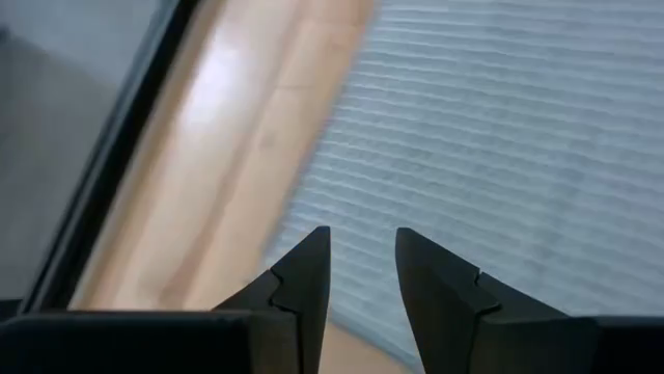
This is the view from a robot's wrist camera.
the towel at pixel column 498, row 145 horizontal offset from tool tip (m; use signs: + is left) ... -0.07
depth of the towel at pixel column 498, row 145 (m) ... 0.17
